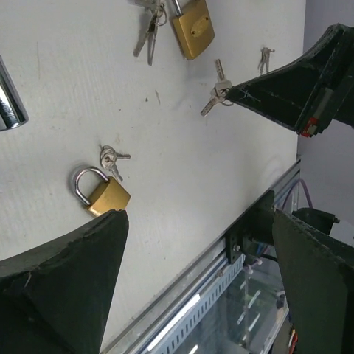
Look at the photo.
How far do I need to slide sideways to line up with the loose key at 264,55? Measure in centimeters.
Right 10.6 cm.
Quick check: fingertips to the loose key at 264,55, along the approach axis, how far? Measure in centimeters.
38.9 cm.
